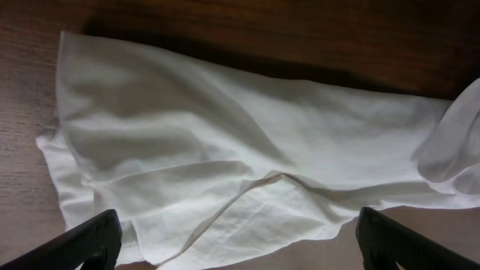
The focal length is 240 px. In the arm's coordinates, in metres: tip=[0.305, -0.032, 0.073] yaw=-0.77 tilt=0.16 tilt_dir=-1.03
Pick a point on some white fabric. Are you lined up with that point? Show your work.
White fabric: at (235, 160)
Where the gripper would land: (223, 142)
Gap right in the image ≈ 0.008 m
Gap up in the image ≈ -0.015 m
Image right, in the arm's axes = (cos(yaw), sin(yaw)) = (cos(-0.77), sin(-0.77)) = (0.718, -0.696)
Image up, in the arm's axes = (-sin(yaw), cos(yaw)) = (0.696, 0.718)
Move = gap right × image right + gap up × image up = 0.008 × (0.718, -0.696) + (-0.015) × (0.696, 0.718) = (-0.005, -0.016) m
Target = tip + move = (0.305, -0.032) + (-0.005, -0.016) = (0.300, -0.048) m
Length of the move = √((-0.005)² + (-0.016)²) = 0.017 m
Lined up (within 0.02 m)? 0.017 < 0.02, so yes
